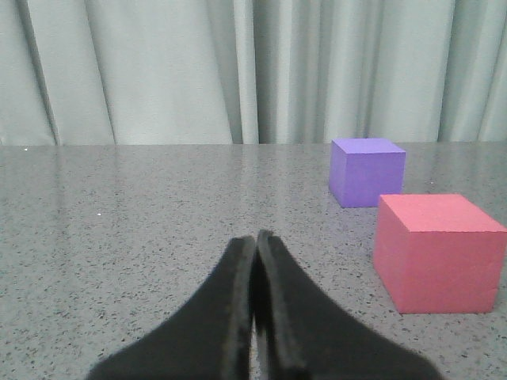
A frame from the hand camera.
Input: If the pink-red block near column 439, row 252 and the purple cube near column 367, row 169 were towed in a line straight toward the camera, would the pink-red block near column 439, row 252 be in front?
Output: yes
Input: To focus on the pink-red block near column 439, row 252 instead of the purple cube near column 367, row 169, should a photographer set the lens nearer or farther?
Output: nearer
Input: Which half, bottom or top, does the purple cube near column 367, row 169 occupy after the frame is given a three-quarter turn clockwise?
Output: top
